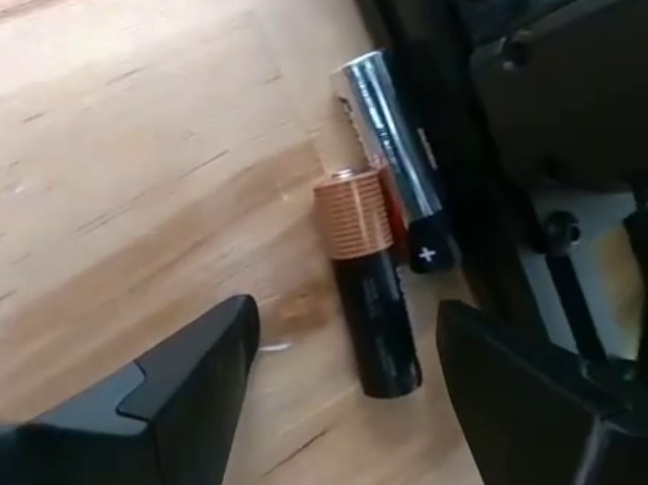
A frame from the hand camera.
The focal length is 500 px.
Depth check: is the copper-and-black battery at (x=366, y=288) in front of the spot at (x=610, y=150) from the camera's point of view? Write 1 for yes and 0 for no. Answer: 0
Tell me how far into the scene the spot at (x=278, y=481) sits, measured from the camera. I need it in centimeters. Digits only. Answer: 10.1
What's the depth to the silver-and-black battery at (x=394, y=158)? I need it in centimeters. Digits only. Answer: 10.1
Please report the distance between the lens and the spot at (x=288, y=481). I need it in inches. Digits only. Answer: 4.0
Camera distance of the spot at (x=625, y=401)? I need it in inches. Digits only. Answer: 2.6
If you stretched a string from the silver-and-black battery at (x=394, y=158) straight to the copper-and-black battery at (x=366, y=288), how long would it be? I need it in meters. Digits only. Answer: 0.027
